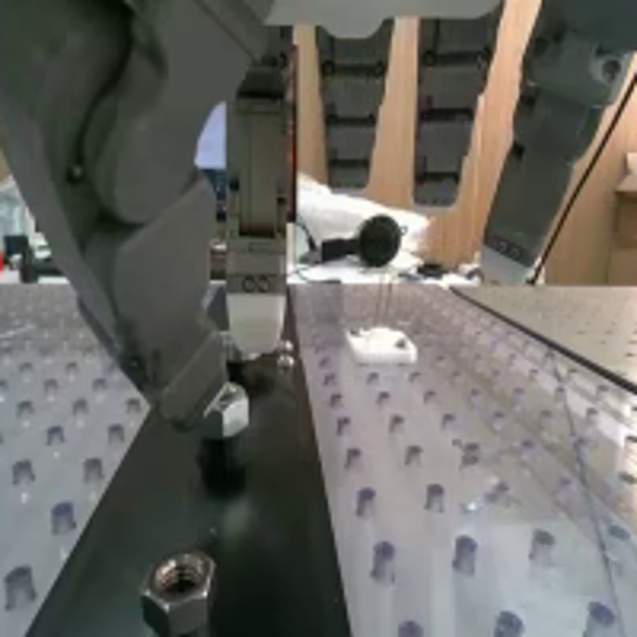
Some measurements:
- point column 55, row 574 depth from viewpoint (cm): 12
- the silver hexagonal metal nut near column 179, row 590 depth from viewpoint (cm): 9
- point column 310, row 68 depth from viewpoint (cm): 273
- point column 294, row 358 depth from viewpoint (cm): 25
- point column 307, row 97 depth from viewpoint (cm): 276
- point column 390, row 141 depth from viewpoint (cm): 264
